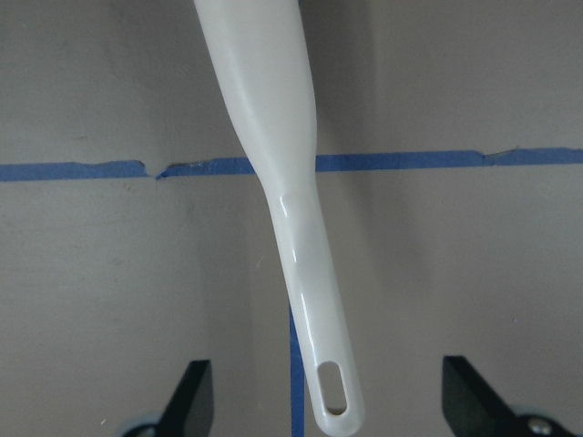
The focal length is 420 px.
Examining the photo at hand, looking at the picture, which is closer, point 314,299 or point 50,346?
point 314,299

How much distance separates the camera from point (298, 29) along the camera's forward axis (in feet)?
0.55

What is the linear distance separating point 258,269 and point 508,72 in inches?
7.06

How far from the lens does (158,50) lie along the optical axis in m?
0.21

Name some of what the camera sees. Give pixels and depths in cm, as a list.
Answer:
- white brush (301, 256): 18.7 cm

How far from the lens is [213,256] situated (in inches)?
10.28

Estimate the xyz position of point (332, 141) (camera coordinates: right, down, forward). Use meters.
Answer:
(0.022, -0.043, 0.233)

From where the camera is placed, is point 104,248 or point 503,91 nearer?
point 503,91

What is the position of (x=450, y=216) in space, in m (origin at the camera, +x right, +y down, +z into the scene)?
(0.095, -0.002, 0.255)

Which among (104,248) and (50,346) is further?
(50,346)

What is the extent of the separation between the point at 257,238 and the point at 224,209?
26mm

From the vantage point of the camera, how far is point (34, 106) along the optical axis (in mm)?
222

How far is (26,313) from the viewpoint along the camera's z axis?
27.4cm

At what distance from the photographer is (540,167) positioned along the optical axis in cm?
24.4

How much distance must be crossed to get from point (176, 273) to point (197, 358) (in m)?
0.07

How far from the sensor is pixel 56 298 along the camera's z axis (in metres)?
0.27

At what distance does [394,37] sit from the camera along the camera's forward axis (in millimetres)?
212

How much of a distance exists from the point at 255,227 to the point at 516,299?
18.0cm
